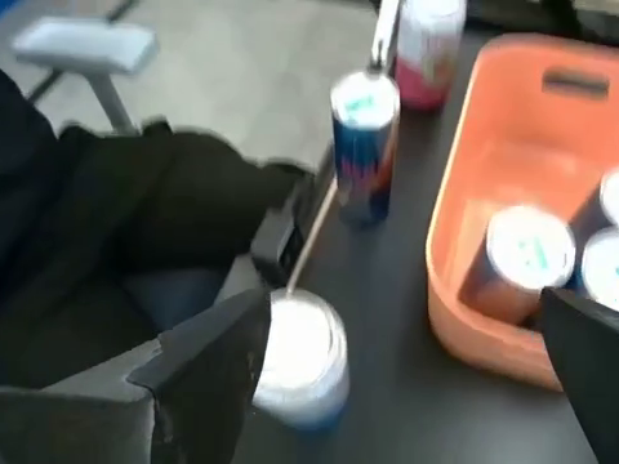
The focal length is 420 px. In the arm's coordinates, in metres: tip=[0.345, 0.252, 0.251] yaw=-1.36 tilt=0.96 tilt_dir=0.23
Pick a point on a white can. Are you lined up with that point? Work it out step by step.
White can: at (301, 348)
Going straight down, the gripper lands at: (385, 444)
Gap right in the picture: about -0.047 m
Gap up in the picture: about 0.032 m
Picture right, in the arm's axes = (cos(yaw), sin(yaw)) = (cos(-1.36), sin(-1.36)) = (0.209, -0.978)
Picture up, in the arm's axes = (-sin(yaw), cos(yaw)) = (0.978, 0.209)
Move = gap right * picture right + gap up * picture up = -0.047 * (0.209, -0.978) + 0.032 * (0.978, 0.209) = (0.021, 0.053) m
New position = tip + move = (0.345, 0.252) + (0.021, 0.053) = (0.366, 0.305) m
Length of the move = sqrt(0.021^2 + 0.053^2) = 0.057 m
Lined up (within 0.02 m)? 0.057 >= 0.02, so no
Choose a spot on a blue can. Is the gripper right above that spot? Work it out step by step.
Blue can: at (365, 129)
Going straight down, the gripper lands at: (385, 444)
Gap right in the picture: about -0.011 m
Gap up in the picture: about 0.193 m
Picture right, in the arm's axes = (cos(yaw), sin(yaw)) = (cos(-1.36), sin(-1.36)) = (0.209, -0.978)
Picture up, in the arm's axes = (-sin(yaw), cos(yaw)) = (0.978, 0.209)
Move = gap right * picture right + gap up * picture up = -0.011 * (0.209, -0.978) + 0.193 * (0.978, 0.209) = (0.186, 0.051) m
New position = tip + move = (0.345, 0.252) + (0.186, 0.051) = (0.531, 0.303) m
Length of the move = sqrt(0.186^2 + 0.051^2) = 0.193 m
Lined up (within 0.02 m)? 0.193 >= 0.02, so no
